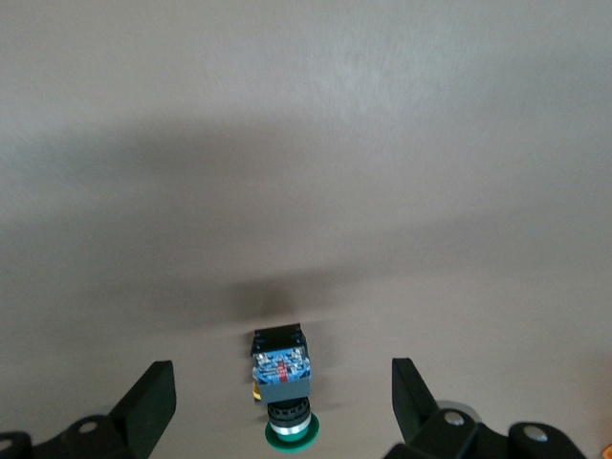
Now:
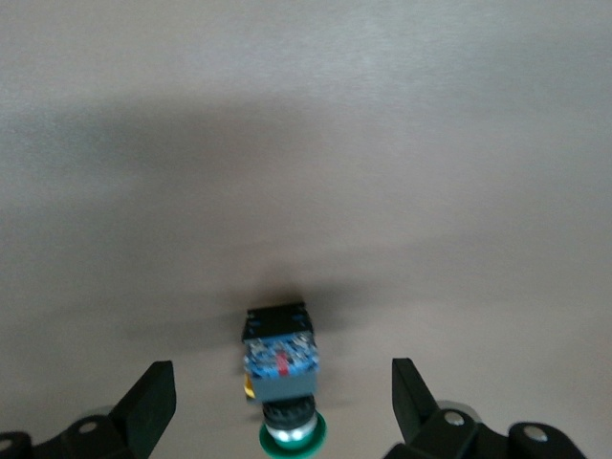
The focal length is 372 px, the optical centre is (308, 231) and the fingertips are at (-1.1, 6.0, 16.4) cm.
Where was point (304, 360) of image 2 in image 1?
[299, 368]
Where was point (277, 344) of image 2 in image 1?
[278, 357]
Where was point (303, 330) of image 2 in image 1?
[298, 345]
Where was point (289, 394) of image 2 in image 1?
[288, 396]
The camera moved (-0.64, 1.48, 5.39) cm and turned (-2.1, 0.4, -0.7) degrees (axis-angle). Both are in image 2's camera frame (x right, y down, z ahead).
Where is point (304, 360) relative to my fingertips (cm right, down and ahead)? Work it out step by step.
Match in image 1: (299, 368)
Lens distortion: small
With the camera's turn undone = (299, 368) rotated by (2.1, -0.4, 0.7) degrees = (295, 353)
Disparity in x = 295 - 304 = -9 px, too small to triangulate
Depth by eye ~ 17.6 cm
Right of the camera = (x - centre x) * depth / focal length = (304 - 308) * 17.6 / 372 = -0.2 cm
Down from the camera = (y - centre y) * depth / focal length = (360 - 231) * 17.6 / 372 = 6.1 cm
From the fingertips = (right, down, depth) - fingertips = (-0.2, 6.1, 17.6) - (-1.1, 6.0, 16.4) = (0.9, 0.1, 1.2) cm
Between the fingers? maybe
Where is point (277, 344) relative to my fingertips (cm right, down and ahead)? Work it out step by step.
Match in image 1: (278, 357)
Lens distortion: small
With the camera's turn undone = (278, 357) rotated by (2.1, -0.4, 0.7) degrees = (274, 342)
Disparity in x = 274 - 277 = -3 px, too small to triangulate
Depth by eye ~ 17.6 cm
Right of the camera = (x - centre x) * depth / focal length = (277 - 308) * 17.6 / 372 = -1.5 cm
Down from the camera = (y - centre y) * depth / focal length = (344 - 231) * 17.6 / 372 = 5.3 cm
From the fingertips = (right, down, depth) - fingertips = (-1.5, 5.3, 17.6) - (-1.1, 6.0, 16.4) = (-0.4, -0.7, 1.2) cm
Between the fingers? maybe
